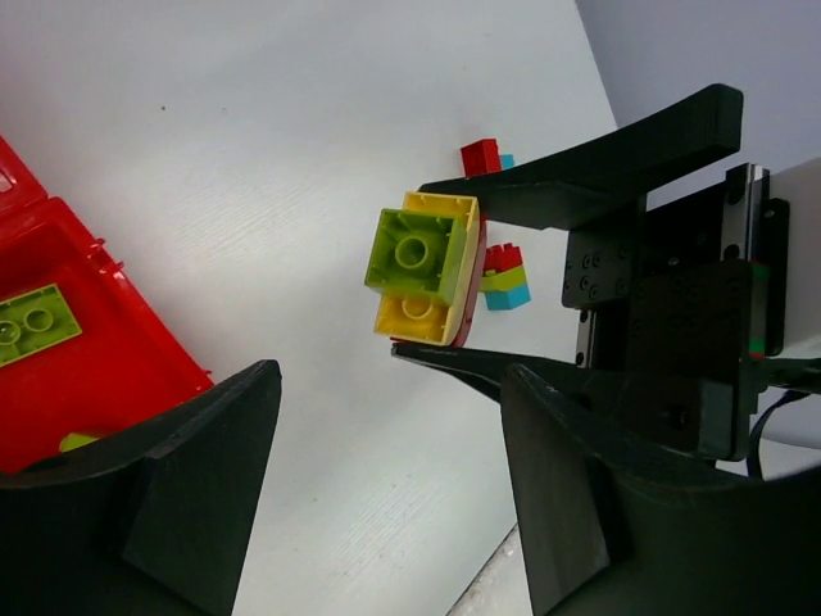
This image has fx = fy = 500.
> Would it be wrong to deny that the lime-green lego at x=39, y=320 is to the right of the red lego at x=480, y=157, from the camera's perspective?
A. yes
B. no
B
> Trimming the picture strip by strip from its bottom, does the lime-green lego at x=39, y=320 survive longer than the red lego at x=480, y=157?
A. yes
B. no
B
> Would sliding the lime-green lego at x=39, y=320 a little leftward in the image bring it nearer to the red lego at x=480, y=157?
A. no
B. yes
A
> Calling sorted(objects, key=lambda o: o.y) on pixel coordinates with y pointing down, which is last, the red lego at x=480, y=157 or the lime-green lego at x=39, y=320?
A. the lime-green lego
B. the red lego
A
